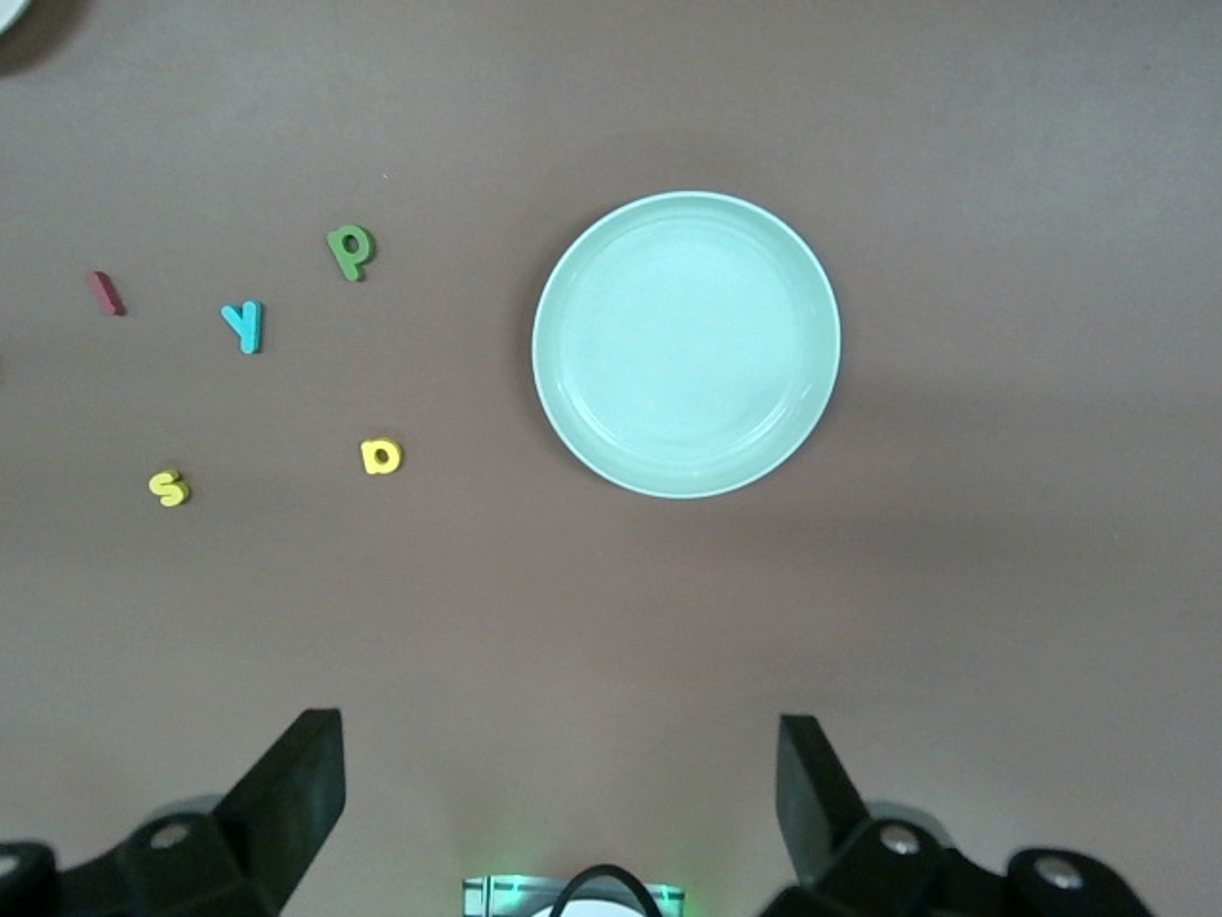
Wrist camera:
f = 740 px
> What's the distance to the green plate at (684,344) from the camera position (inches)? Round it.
Approx. 19 inches
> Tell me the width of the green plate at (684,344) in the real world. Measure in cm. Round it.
Approx. 20 centimetres
